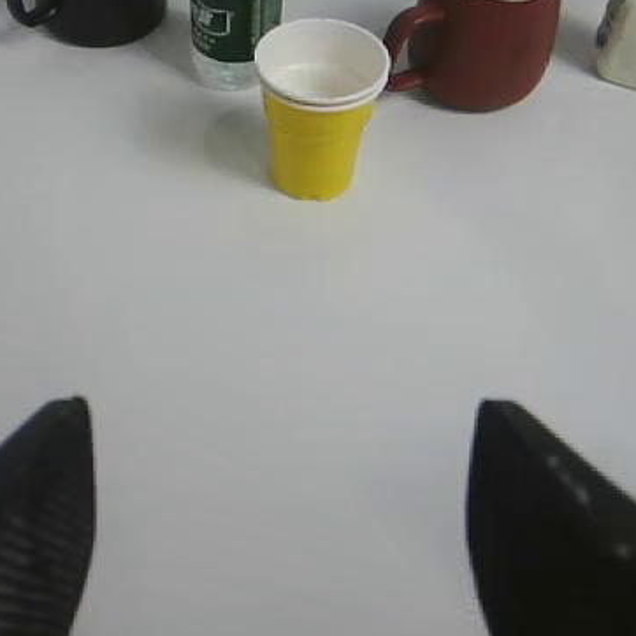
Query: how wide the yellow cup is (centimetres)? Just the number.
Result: 5.8
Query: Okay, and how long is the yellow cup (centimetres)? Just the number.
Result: 9.8
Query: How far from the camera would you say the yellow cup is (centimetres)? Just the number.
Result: 43.4
